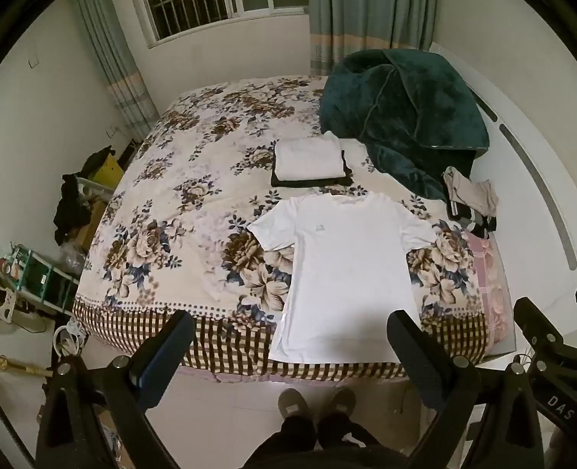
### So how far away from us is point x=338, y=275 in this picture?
about 717 mm

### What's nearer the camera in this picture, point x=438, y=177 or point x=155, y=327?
point x=155, y=327

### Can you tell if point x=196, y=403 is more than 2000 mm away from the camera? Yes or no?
no

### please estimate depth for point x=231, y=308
about 687 mm

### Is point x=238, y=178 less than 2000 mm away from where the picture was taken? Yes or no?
yes

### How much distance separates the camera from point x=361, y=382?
about 612 mm

